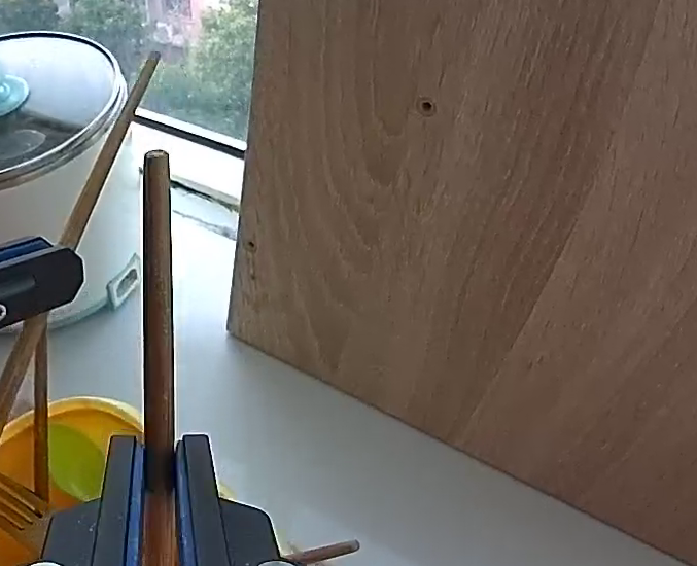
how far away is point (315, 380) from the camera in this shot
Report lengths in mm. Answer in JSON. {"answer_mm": 421}
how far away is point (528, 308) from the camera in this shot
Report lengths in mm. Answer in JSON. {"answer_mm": 322}
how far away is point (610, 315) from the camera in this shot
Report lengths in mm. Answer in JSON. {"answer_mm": 303}
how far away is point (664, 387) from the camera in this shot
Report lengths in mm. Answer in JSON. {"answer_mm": 311}
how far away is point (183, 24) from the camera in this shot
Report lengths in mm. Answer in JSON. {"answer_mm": 447}
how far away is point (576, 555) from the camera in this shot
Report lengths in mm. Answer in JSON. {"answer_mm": 368}
